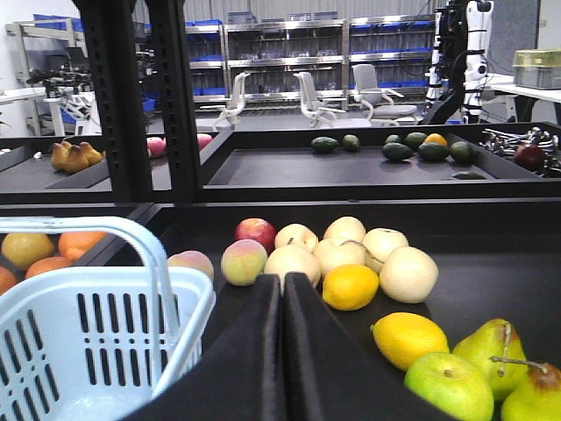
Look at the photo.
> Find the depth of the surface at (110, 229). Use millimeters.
Looks like 302 millimeters.
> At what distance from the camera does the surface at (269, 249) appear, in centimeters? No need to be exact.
Approximately 77 centimeters.
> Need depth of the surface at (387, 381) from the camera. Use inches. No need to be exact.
Roughly 3 inches.
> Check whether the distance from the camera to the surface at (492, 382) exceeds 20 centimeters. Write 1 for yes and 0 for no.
1
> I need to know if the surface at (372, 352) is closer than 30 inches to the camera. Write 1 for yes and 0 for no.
1
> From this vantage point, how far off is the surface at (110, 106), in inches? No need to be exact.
Approximately 34 inches.
